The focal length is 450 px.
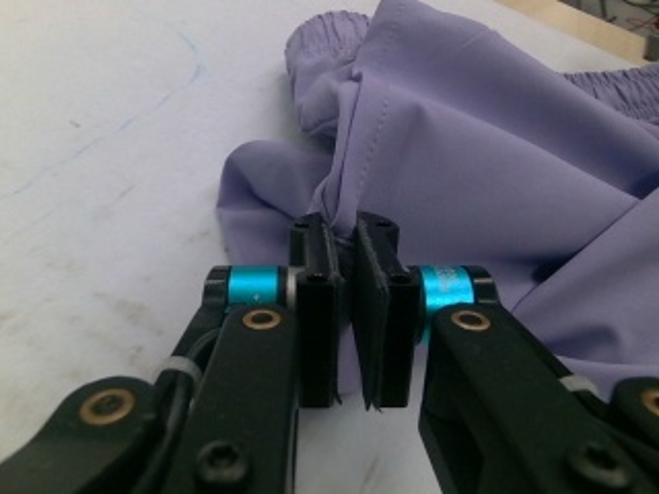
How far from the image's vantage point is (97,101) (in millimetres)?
169

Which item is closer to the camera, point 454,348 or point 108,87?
point 454,348

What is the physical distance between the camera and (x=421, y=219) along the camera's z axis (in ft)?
0.426

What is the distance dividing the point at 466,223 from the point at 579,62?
217 millimetres

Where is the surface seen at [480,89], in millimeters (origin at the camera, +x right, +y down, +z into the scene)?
(53, -56, 161)

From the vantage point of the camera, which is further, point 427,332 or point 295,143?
point 295,143

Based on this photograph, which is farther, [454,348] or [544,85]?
[544,85]

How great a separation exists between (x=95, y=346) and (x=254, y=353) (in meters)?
0.072

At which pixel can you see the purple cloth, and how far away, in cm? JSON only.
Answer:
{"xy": [530, 173], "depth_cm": 13.6}

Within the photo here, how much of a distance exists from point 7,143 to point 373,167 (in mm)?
127

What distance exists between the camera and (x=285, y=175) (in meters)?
0.131

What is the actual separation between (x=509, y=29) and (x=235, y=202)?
23.6 cm

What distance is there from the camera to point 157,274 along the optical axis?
131 mm

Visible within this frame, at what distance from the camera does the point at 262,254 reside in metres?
0.132

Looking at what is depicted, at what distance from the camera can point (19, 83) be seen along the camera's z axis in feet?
0.544

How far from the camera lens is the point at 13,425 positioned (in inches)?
3.92

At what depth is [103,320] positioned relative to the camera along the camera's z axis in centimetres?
11.9

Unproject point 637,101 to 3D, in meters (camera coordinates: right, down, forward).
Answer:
(0.157, -0.074, 0.238)
